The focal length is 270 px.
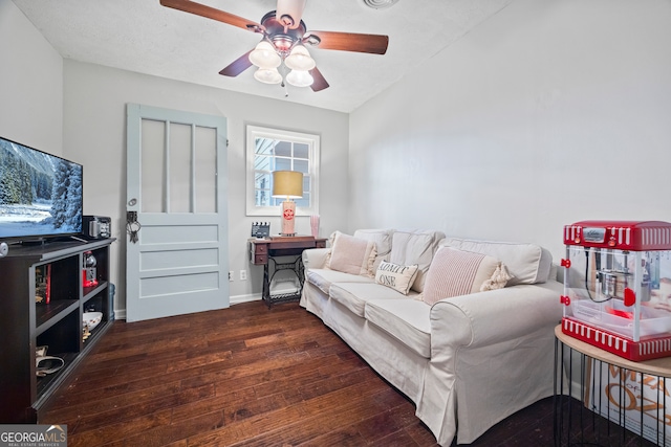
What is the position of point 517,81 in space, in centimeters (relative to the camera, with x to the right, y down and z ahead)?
(127, -99, 189)

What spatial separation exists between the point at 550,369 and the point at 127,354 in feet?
9.28

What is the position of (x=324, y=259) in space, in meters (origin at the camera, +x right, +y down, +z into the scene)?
(-0.12, 0.39, 2.95)

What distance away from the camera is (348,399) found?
155 cm

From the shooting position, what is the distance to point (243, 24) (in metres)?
1.64

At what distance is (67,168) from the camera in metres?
2.07

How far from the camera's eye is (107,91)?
2.70 metres

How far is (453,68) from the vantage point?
92.0 inches

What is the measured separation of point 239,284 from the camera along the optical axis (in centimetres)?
328

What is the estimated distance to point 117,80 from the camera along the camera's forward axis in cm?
273

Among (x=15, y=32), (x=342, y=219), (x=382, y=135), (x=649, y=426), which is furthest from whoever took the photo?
(x=342, y=219)

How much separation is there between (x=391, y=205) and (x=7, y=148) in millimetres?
2947

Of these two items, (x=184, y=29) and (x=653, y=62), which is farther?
(x=184, y=29)

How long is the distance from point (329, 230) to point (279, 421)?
263 cm

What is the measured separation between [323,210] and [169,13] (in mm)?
2498

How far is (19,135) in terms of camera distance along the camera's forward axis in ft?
6.50

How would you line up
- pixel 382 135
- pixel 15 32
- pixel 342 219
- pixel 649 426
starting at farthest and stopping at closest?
pixel 342 219 > pixel 382 135 > pixel 15 32 > pixel 649 426

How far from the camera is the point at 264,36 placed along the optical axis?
1.79m

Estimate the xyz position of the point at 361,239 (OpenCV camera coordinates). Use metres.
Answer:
(0.27, 0.16, 2.83)

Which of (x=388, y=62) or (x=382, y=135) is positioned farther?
(x=382, y=135)

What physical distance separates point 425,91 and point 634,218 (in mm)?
1885

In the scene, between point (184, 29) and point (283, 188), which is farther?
point (283, 188)

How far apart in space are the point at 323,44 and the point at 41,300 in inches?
99.0
